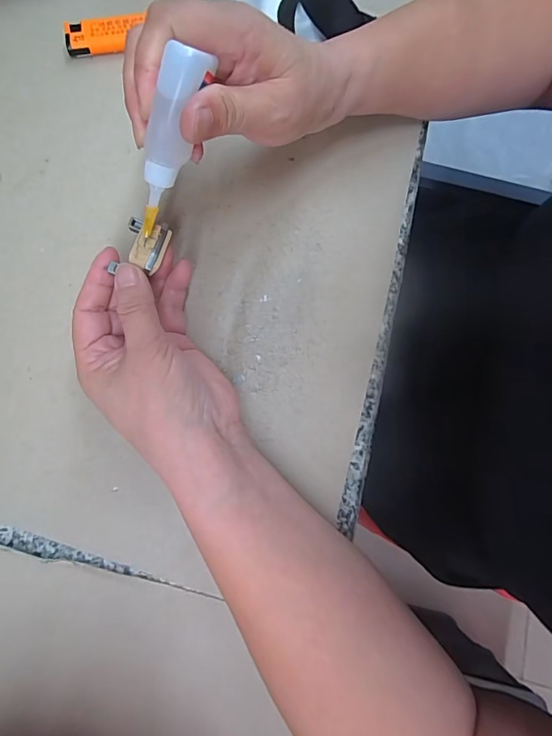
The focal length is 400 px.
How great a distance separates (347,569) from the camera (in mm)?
236

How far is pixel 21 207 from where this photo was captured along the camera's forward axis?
9.37 inches

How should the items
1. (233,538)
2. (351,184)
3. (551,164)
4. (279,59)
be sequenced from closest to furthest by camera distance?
(279,59) → (233,538) → (351,184) → (551,164)

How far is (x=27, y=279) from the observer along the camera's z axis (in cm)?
24.1

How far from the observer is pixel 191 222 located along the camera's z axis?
25.4 centimetres

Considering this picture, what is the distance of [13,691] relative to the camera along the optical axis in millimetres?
246

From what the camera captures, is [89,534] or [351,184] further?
[351,184]

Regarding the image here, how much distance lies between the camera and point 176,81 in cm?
14.6

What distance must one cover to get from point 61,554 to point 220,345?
157 millimetres

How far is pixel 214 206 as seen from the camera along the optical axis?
258 mm

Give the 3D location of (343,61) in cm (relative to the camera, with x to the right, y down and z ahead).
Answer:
(3.6, -17.0, 20.3)

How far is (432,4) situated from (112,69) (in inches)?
8.56

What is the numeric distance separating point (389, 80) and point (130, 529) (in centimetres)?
30.9

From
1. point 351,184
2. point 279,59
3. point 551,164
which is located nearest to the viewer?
point 279,59

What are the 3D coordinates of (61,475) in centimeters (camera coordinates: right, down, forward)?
(-13.5, 6.3, 24.5)

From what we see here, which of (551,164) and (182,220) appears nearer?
(182,220)

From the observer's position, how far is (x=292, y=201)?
0.873 ft

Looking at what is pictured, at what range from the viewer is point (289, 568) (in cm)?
21.5

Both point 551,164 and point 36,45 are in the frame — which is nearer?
point 36,45

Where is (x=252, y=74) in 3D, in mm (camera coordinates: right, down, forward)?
(-11, -140, 169)

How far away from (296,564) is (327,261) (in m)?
0.18

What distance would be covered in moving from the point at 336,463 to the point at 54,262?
22.4cm

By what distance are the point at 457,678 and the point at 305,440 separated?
0.12m
